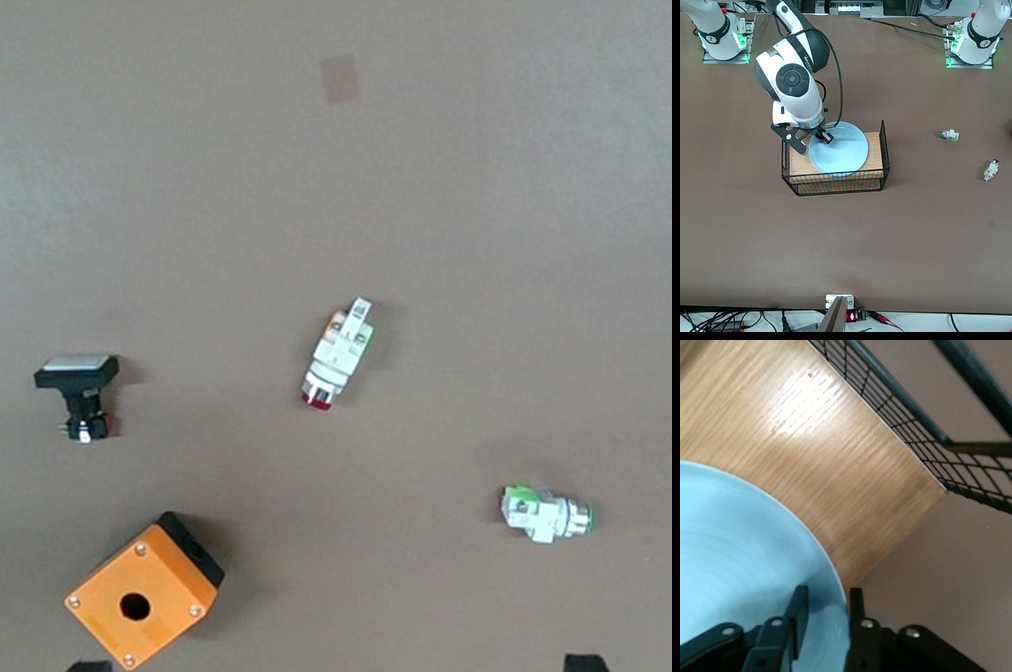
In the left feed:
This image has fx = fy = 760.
3D distance between the orange box at pixel 143,588 and the spot at 539,384	32.0 cm
depth reading for the spot at 539,384	55.6 cm
the spot at 56,38 / the spot at 346,444 distance	35.1 cm
range the spot at 496,176 to the spot at 173,612	38.3 cm
the spot at 346,444 depth value	57.4 cm
